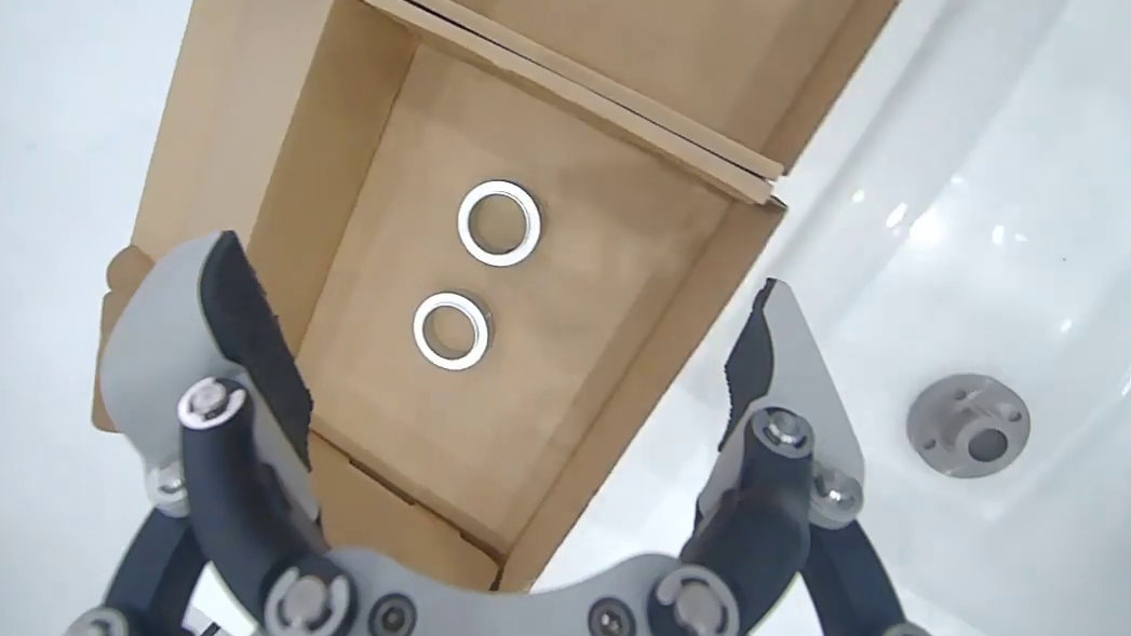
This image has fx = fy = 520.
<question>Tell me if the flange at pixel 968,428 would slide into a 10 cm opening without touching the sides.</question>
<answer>Yes.</answer>
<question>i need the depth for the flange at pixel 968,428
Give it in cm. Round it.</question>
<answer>24 cm.</answer>
